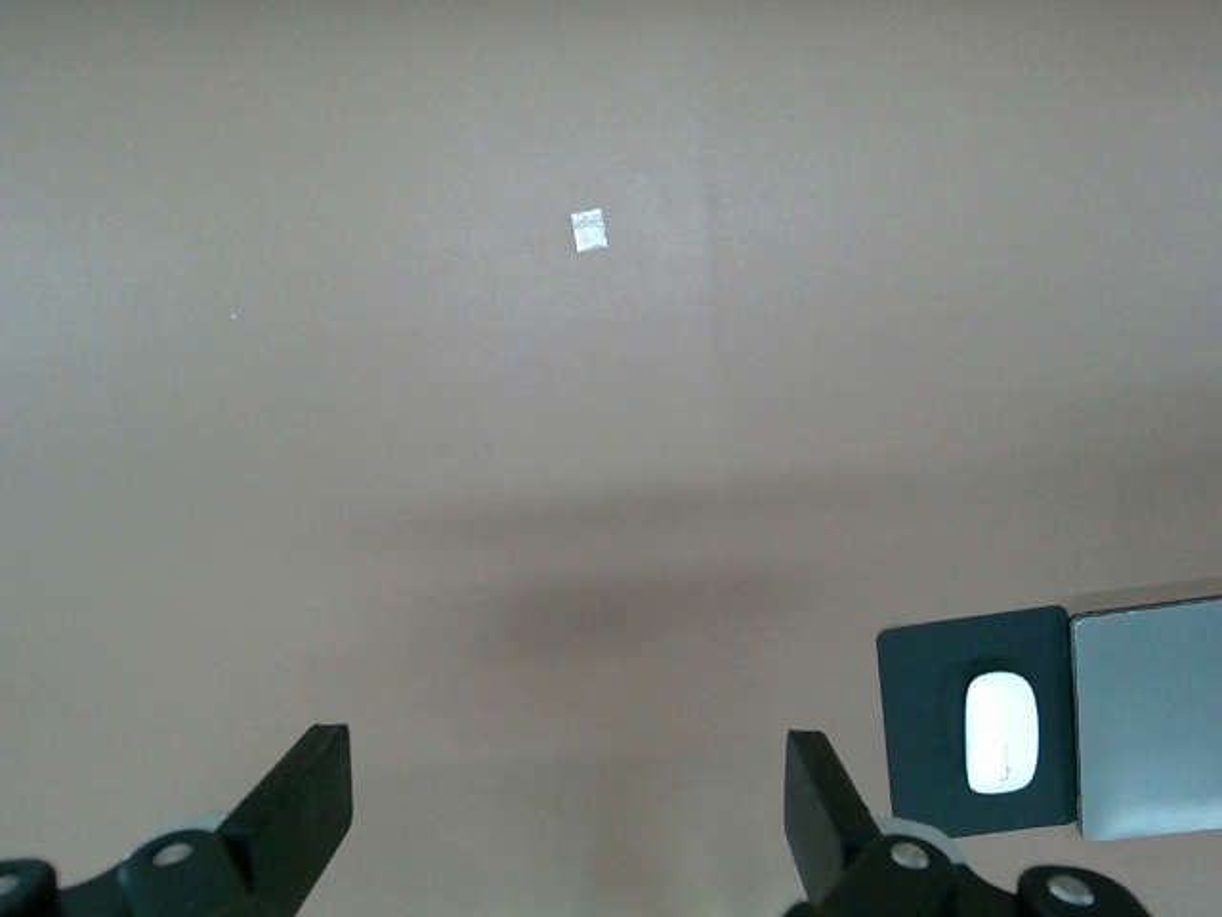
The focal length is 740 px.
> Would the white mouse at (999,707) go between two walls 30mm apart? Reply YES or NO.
NO
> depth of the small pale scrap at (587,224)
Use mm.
Roughly 576mm
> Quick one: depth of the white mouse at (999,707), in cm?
Roughly 62.3cm
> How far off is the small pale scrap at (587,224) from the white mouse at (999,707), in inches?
Roughly 20.7in
